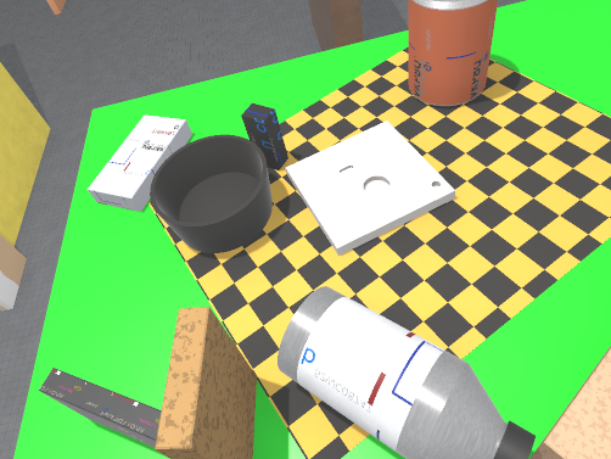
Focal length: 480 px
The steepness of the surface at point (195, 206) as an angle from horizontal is 0 degrees.
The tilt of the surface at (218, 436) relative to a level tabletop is 90 degrees.
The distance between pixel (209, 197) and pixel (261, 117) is 9.1 centimetres.
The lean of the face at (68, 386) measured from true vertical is 90 degrees.
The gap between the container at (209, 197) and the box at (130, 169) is 3.4 centimetres.
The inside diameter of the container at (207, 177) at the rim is 9.5 centimetres.
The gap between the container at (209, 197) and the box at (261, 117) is 1.0 centimetres.
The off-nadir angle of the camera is 37 degrees.
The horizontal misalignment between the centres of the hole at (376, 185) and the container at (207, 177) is 13.9 centimetres.
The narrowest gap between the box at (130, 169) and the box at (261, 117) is 9.1 centimetres.
